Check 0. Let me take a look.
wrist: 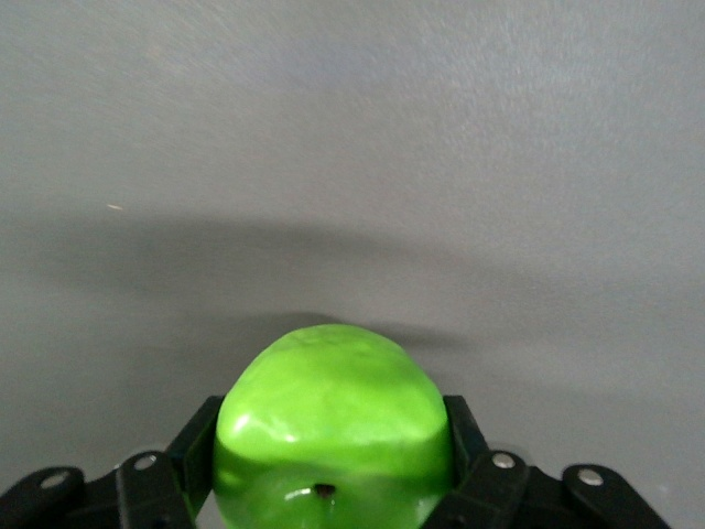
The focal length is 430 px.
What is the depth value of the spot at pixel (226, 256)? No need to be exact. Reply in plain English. The spot at pixel (226, 256) has a depth from the camera of 18 centimeters.
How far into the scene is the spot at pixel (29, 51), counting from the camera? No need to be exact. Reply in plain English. The z-distance from the camera to the spot at pixel (29, 51) is 16 centimeters.
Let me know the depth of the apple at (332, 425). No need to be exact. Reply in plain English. From the lens, the apple at (332, 425) is about 12 centimeters away.
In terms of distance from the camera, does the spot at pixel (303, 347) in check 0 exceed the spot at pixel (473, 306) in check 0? No.
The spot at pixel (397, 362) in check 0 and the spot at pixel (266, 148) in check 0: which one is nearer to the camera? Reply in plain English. Of the spot at pixel (397, 362) in check 0 and the spot at pixel (266, 148) in check 0, the camera is closer to the spot at pixel (397, 362) in check 0.
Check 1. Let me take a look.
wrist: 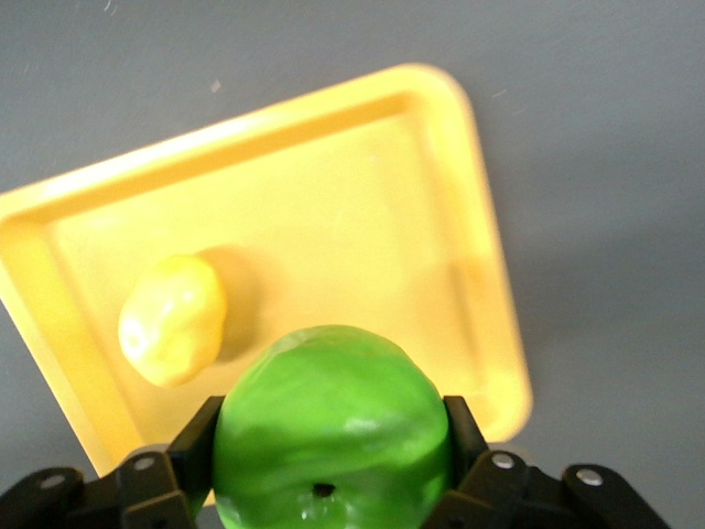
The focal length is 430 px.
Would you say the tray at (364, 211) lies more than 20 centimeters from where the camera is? Yes.
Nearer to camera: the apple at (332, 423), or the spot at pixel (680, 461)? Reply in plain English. Between the spot at pixel (680, 461) and the apple at (332, 423), the nearer to the camera turns out to be the apple at (332, 423).
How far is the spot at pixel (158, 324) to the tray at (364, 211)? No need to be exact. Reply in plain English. A straight line from the spot at pixel (158, 324) to the tray at (364, 211) would be 15 centimeters long.
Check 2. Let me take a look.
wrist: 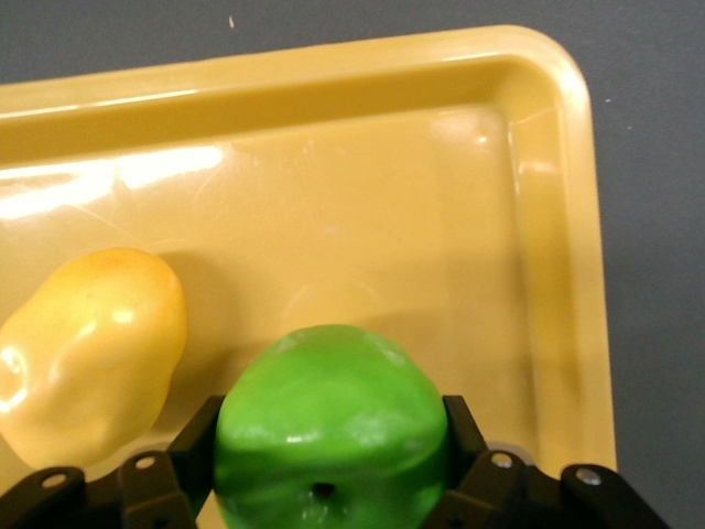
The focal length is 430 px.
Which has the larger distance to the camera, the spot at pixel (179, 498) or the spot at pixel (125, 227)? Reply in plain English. Out of the spot at pixel (179, 498) and the spot at pixel (125, 227), the one further from the camera is the spot at pixel (125, 227).
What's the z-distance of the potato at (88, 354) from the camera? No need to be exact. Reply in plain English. The depth of the potato at (88, 354) is 15 centimeters.
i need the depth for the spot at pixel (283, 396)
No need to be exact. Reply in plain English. The range from the camera to the spot at pixel (283, 396) is 13 centimeters.
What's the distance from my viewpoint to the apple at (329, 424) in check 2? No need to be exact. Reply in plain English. The depth of the apple at (329, 424) in check 2 is 12 centimeters.
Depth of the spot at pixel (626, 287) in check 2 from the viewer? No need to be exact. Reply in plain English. Relative to the camera, the spot at pixel (626, 287) in check 2 sits at a depth of 22 centimeters.
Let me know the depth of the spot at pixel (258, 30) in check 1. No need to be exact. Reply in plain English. The spot at pixel (258, 30) in check 1 is at a depth of 26 centimeters.
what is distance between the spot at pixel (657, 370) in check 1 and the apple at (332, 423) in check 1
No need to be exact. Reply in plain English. The spot at pixel (657, 370) in check 1 and the apple at (332, 423) in check 1 are 31 centimeters apart.
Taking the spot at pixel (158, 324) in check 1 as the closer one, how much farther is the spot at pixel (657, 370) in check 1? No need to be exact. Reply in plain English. Relative to the camera, the spot at pixel (657, 370) in check 1 is deeper than the spot at pixel (158, 324) in check 1 by 6 centimeters.
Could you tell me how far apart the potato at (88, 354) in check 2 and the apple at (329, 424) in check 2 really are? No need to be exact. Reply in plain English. Between the potato at (88, 354) in check 2 and the apple at (329, 424) in check 2, the distance is 9 centimeters.
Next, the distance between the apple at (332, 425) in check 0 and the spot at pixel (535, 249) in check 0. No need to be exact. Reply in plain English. The vector from the apple at (332, 425) in check 0 to the spot at pixel (535, 249) in check 0 has a length of 12 centimeters.
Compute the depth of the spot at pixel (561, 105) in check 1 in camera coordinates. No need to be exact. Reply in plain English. The z-distance from the camera to the spot at pixel (561, 105) in check 1 is 27 centimeters.
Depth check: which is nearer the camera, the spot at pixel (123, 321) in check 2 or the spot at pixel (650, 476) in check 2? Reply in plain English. Of the spot at pixel (123, 321) in check 2 and the spot at pixel (650, 476) in check 2, nearest the camera position is the spot at pixel (123, 321) in check 2.
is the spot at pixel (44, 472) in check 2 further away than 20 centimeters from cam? No.
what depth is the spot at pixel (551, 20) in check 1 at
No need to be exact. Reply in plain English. The scene depth at the spot at pixel (551, 20) in check 1 is 26 centimeters.
